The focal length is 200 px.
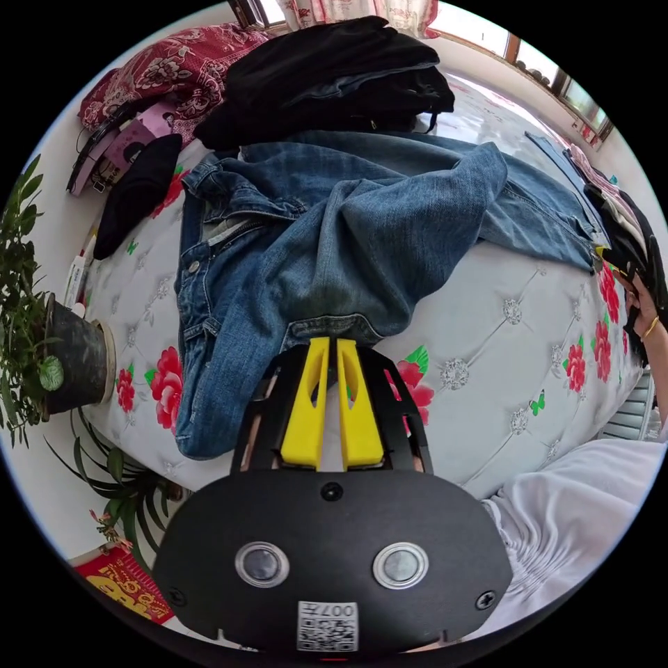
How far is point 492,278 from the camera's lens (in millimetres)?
203

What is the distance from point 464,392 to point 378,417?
18.0cm

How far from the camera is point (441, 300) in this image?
0.206 meters

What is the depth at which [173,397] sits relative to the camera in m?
0.218

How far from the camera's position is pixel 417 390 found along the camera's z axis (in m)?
0.199

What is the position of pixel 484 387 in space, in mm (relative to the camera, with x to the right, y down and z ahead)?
(179, 58, 191)

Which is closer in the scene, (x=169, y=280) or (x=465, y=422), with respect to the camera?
(x=465, y=422)

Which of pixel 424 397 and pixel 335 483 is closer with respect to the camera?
pixel 335 483

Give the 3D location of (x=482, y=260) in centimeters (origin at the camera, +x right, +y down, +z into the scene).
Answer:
(19.7, -10.6, 20.6)

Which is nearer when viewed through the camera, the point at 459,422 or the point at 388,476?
the point at 388,476

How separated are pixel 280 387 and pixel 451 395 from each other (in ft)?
0.644

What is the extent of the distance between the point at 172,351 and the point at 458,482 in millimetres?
430

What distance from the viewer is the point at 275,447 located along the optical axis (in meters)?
0.062

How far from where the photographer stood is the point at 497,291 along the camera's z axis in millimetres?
200

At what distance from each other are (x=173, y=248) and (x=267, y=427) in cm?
36.5

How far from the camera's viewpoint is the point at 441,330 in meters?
0.203

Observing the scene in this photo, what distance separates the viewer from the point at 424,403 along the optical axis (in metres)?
0.197
